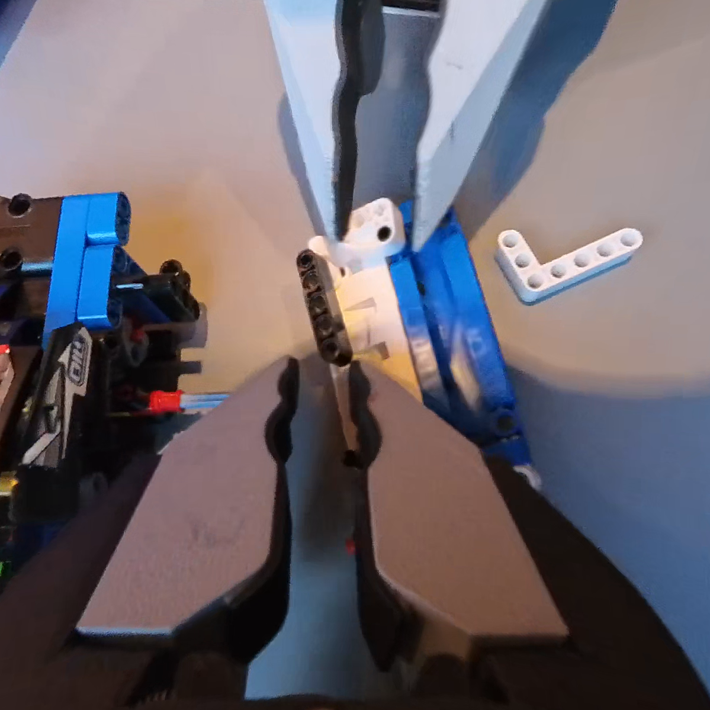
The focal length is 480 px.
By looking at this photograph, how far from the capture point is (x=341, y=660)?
0.420 feet

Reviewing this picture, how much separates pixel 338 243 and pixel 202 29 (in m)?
0.128

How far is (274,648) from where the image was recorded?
0.426ft

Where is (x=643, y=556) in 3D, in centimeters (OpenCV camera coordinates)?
(8.1, 5.8, 13.5)

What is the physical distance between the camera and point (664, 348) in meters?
0.156

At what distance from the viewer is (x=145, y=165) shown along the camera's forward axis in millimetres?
192

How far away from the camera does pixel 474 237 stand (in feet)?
0.570

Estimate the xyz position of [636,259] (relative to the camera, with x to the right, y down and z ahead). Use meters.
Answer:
(0.091, -0.029, 0.167)

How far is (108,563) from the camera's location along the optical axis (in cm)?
6.7

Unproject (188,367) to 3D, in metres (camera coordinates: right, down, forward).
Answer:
(-0.059, 0.006, 0.162)

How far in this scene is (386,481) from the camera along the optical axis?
87 millimetres

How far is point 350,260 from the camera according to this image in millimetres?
161

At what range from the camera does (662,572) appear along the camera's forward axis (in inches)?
5.25
